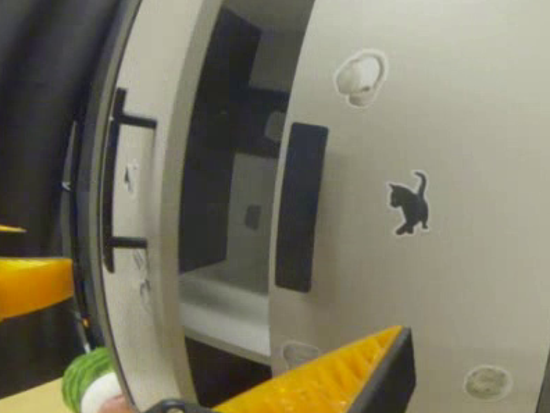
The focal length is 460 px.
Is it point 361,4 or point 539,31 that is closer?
point 539,31

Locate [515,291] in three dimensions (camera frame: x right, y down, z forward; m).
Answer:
(0.200, 0.090, 0.337)

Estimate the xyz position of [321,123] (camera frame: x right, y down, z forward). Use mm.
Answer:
(41, -84, 398)

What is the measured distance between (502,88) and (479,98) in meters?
0.02

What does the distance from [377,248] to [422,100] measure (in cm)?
15.3

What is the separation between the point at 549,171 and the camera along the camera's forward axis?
1.023 feet

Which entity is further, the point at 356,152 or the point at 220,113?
the point at 220,113

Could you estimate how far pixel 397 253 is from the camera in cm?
38.0

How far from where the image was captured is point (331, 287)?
41.3cm

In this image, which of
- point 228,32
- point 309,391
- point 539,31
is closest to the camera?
point 309,391

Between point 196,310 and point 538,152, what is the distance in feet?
1.45

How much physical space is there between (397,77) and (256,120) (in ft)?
1.28

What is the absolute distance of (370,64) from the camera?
1.223 ft

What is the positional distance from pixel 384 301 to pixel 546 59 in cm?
28.7

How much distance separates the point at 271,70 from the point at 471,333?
0.54 metres

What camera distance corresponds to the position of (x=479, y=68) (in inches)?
12.93

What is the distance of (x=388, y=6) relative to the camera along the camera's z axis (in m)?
0.36

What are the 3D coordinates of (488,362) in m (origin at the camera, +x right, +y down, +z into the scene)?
(0.178, 0.171, 0.358)

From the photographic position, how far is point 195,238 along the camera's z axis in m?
0.70

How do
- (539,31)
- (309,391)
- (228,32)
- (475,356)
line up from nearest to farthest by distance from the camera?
(309,391) → (539,31) → (475,356) → (228,32)

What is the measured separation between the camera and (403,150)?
0.37 meters

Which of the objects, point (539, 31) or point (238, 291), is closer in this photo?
point (539, 31)

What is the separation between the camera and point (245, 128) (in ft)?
2.41
